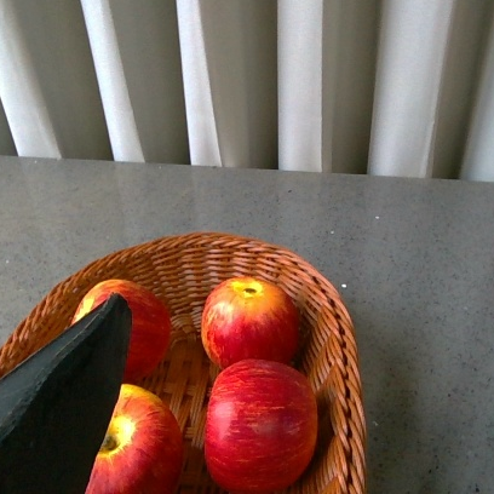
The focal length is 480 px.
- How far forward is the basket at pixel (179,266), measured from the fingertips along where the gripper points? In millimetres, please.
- 270 millimetres
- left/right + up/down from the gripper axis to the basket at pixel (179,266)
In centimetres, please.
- 9.6 centimetres to the left, then 18.8 centimetres down
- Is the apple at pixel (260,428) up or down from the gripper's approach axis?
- down
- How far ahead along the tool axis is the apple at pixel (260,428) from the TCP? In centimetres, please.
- 8.4 centimetres
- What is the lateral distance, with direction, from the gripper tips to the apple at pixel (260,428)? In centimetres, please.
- 1.8 centimetres to the left
